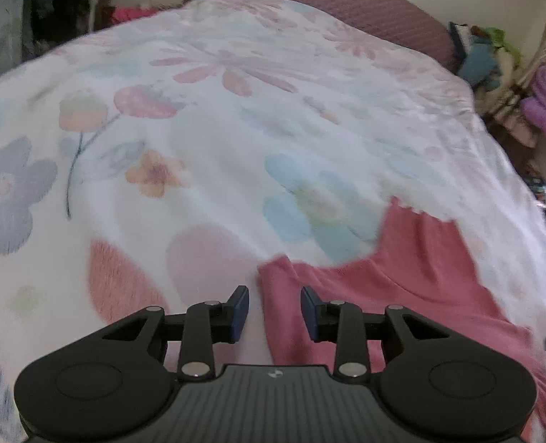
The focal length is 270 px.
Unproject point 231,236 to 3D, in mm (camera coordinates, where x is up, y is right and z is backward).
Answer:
(-13, -36, -228)

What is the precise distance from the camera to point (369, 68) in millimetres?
948

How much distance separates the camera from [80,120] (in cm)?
26.7

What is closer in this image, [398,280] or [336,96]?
[398,280]

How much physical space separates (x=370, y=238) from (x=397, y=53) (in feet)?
4.295

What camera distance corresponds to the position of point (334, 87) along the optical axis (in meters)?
0.596

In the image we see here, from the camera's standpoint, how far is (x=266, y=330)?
6.94 inches

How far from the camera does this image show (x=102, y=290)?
0.530 feet

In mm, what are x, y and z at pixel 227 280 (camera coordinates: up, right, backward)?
(-44, -34, -198)

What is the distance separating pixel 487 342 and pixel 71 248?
446mm

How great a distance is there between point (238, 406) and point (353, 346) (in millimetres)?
39

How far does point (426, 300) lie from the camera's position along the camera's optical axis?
242 mm

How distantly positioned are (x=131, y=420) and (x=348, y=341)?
64mm

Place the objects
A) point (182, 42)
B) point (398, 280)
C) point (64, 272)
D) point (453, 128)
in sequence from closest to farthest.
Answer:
point (64, 272) → point (398, 280) → point (182, 42) → point (453, 128)

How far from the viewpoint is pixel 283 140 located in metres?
0.363

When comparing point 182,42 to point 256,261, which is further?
point 182,42

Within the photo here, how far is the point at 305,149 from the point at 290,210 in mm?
125

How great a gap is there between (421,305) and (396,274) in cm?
4.3

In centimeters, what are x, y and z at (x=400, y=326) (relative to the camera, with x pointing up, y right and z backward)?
(-3.6, 4.4, -7.9)

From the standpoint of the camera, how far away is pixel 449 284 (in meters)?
0.264

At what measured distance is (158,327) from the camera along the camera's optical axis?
0.270 ft

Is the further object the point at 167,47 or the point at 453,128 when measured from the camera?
the point at 453,128

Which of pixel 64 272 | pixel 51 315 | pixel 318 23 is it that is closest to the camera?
pixel 51 315
